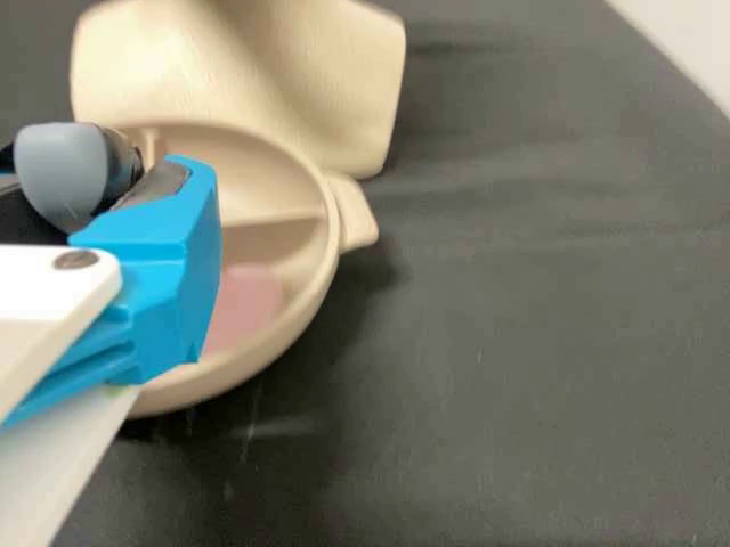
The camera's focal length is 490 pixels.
Pixel <326, 350> is at a depth of 235 millimeters.
The picture puts the bust at <250, 67> at a depth of 291 millimeters.
From the lens, pixel <436, 96> is about 386 millimeters away.
In camera coordinates, pixel <149, 455> has a depth of 201 millimeters.
The segment joining the bust at <250, 67> and pixel <149, 455> has a length of 214 millimeters.
